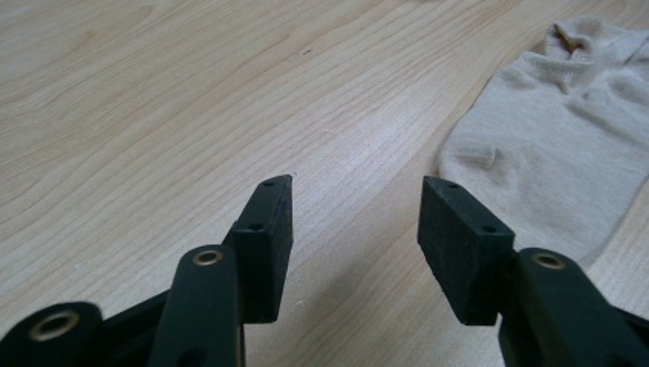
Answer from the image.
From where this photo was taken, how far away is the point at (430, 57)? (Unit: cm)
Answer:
20.1 cm
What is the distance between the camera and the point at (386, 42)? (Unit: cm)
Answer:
20.9 cm
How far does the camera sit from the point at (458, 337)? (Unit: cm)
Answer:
12.3 cm
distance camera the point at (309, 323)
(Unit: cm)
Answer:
12.7 cm
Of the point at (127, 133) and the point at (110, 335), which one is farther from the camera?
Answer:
the point at (127, 133)
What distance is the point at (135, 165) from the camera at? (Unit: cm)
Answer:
16.5 cm
